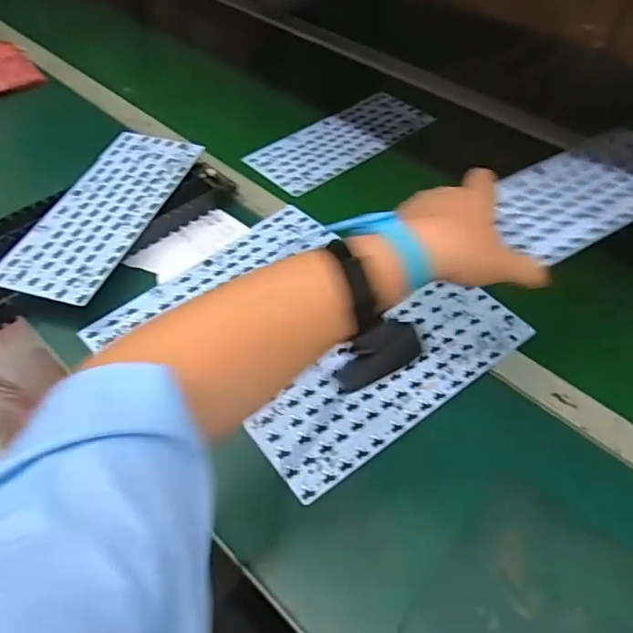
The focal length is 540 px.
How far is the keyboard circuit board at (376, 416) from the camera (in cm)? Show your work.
Edge pixels: (272, 466), (496, 299)
Physical span ~ 28.0 cm
Span in pixels = sqrt((496 - 272)**2 + (466 - 299)**2) = 279 px
Distance = focal length * physical span / span in pixels = 540 * 28.0 / 279 = 54.2 cm
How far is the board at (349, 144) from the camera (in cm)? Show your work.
Edge pixels: (266, 179), (415, 107)
Physical span ~ 25.6 cm
Span in pixels = sqrt((415 - 266)**2 + (179 - 107)**2) = 165 px
Distance = focal length * physical span / span in pixels = 540 * 25.6 / 165 = 83.8 cm
